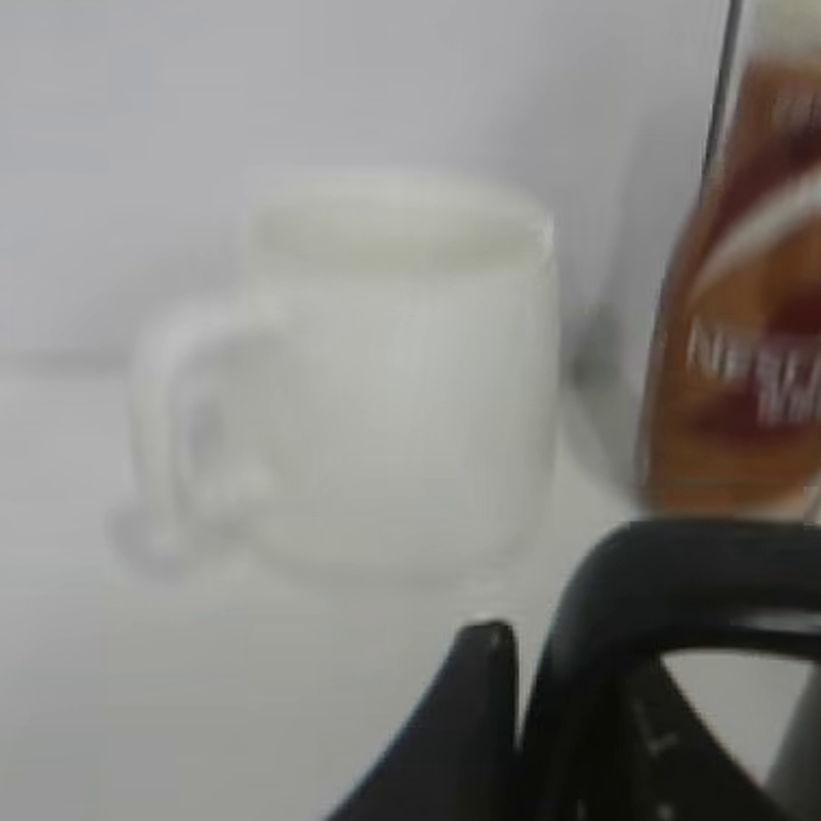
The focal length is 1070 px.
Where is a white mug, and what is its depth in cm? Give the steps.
Location: (376, 376)
Edge pixels: (131, 376), (559, 376)
Size in pixels = 559 - 131 = 428 px
Physical size ~ 10.5 cm
Distance from the camera = focal length * physical size / size in pixels = 1070 * 10.5 / 428 = 26.2 cm
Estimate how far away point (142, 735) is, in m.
0.218
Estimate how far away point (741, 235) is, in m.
0.268
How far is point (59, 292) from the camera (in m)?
0.349
